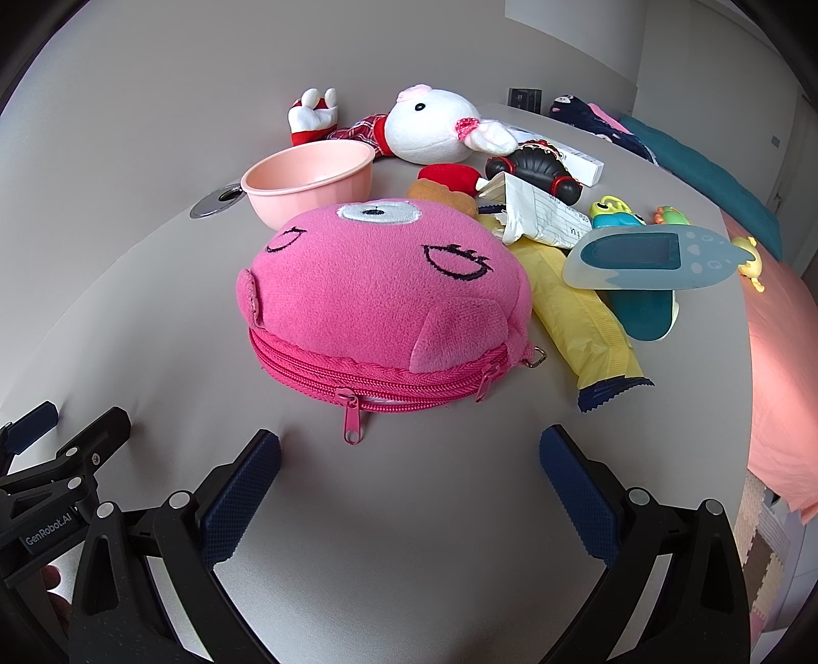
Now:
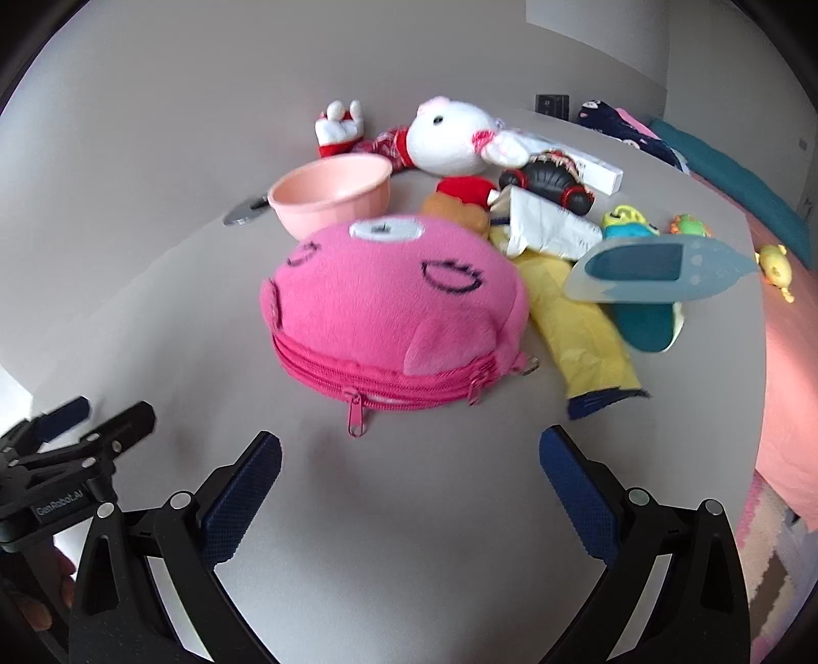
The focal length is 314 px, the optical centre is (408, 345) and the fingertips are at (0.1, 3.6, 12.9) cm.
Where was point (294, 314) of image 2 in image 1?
[278, 307]
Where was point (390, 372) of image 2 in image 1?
[393, 369]
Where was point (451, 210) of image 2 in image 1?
[440, 196]
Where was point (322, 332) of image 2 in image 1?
[312, 326]
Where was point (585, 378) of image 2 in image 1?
[593, 368]
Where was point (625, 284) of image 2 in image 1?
[627, 272]
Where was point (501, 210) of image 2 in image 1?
[491, 197]
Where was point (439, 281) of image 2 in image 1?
[445, 267]
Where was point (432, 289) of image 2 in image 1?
[438, 275]
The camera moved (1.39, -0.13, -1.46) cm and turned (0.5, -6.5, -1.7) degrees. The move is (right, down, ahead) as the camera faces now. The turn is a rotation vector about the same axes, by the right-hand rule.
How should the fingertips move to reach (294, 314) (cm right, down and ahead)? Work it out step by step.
In image 1: (278, 307)
Lens distortion: small
With the camera's turn undone = (278, 307) rotated by (-0.5, 6.5, 1.7) degrees = (319, 308)
Shift in x = 319 − 294 = 25 px
Pixels from centre = 319 − 408 = -89 px
Depth = (focal length × move right − pixels from centre × move ahead) ÷ shift = (314 × 1.39 − (-89) × (-1.46)) ÷ 25 = (436.46 − 129.94) ÷ 25 = 306.52 ÷ 25 = 12.3 cm
Right of the camera ≈ -4.7 cm
Down from the camera ≈ -1.2 cm
From the fingertips = (right, down, depth) − fingertips = (-4.7, -1.2, 12.3) − (0.1, 3.6, 12.9) = (-4.8, -4.8, -0.6) cm
Would the fingertips close on that exact spot? no
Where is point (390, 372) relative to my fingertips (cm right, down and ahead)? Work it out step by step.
In image 1: (393, 369)
Lens distortion: small
With the camera's turn undone = (393, 369) rotated by (-0.5, 6.5, 1.7) degrees = (428, 372)
Shift in x = 428 − 390 = 38 px
Pixels from centre = 428 − 408 = 20 px
Depth = (focal length × move right − pixels from centre × move ahead) ÷ shift = (314 × 1.39 − 20 × (-1.46)) ÷ 38 = (436.46 − (-29.2)) ÷ 38 = 465.66 ÷ 38 = 12.3 cm
Right of the camera = (x − centre x) × depth ÷ focal length = (390 − 408) × 12.3 ÷ 314 = -0.7 cm
Down from the camera = (y − centre y) × depth ÷ focal length = (372 − 345) × 12.3 ÷ 314 = 1.1 cm
From the fingertips = (right, down, depth) − fingertips = (-0.7, 1.1, 12.3) − (0.1, 3.6, 12.9) = (-0.8, -2.5, -0.6) cm
Would the fingertips close on that exact spot? no
